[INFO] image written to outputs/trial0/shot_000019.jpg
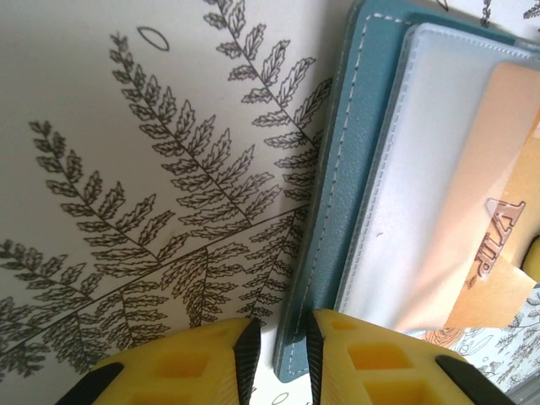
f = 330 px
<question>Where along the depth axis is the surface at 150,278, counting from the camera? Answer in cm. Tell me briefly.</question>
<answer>7.0cm.</answer>
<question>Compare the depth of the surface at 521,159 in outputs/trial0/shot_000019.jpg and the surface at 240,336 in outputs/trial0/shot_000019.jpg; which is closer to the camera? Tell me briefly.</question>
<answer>It looks like the surface at 240,336 in outputs/trial0/shot_000019.jpg is nearer.</answer>
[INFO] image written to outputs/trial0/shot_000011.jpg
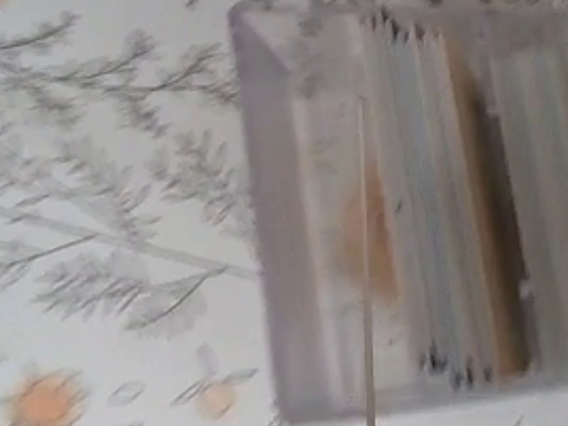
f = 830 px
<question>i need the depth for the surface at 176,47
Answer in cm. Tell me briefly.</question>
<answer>Estimated at 27.0cm.</answer>
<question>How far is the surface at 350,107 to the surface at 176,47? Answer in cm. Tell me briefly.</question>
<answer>Close to 5.8cm.</answer>
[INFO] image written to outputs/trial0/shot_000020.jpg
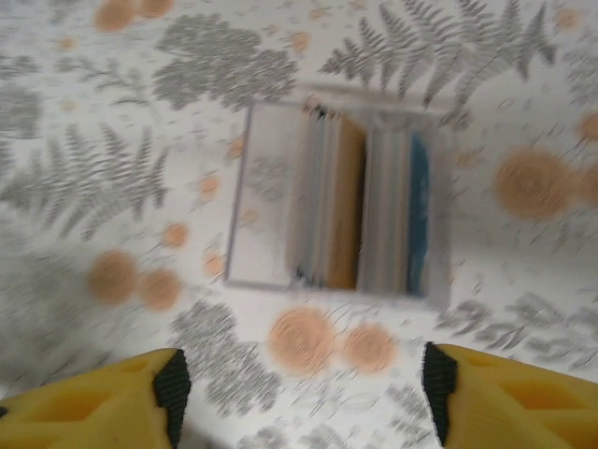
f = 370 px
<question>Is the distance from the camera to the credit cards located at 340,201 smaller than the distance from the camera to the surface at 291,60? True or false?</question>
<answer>True</answer>
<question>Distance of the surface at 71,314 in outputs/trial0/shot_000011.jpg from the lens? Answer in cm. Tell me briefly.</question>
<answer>Roughly 24.9cm.</answer>
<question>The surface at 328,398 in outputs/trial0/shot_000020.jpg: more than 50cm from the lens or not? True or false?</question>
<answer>False</answer>
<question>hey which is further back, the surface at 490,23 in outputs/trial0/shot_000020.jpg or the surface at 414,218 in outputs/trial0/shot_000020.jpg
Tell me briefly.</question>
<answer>The surface at 490,23 in outputs/trial0/shot_000020.jpg lies farther out.</answer>
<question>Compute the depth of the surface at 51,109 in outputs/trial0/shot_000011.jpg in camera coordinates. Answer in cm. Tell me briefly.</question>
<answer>Estimated at 26.3cm.</answer>
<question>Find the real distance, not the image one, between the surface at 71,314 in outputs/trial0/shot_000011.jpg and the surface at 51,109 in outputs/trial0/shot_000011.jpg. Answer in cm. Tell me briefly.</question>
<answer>I'd say 6.4cm.</answer>
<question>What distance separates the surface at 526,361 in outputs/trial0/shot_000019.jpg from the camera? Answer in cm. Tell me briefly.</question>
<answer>The camera is 24.3cm from the surface at 526,361 in outputs/trial0/shot_000019.jpg.</answer>
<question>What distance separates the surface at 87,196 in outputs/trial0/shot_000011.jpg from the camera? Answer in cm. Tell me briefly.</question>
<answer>The camera is 25.8cm from the surface at 87,196 in outputs/trial0/shot_000011.jpg.</answer>
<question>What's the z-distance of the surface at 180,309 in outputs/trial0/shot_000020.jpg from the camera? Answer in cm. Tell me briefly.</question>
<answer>24.9cm or so.</answer>
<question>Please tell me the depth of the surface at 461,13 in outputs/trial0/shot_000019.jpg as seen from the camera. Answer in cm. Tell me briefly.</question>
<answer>Looks like 8.1cm.</answer>
